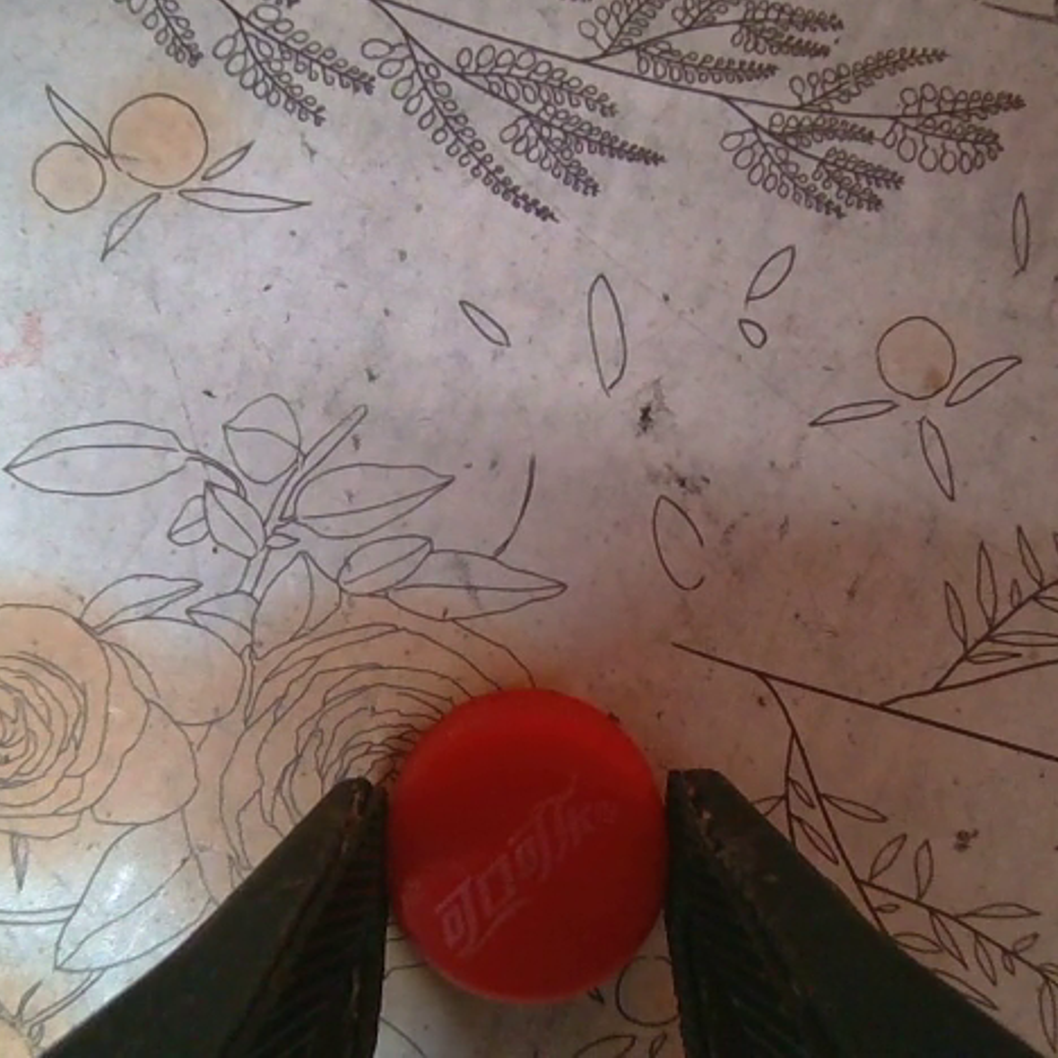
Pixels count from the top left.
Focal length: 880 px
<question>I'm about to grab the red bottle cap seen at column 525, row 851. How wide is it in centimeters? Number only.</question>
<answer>2.8</answer>
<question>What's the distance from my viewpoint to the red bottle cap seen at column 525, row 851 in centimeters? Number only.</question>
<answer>8.8</answer>
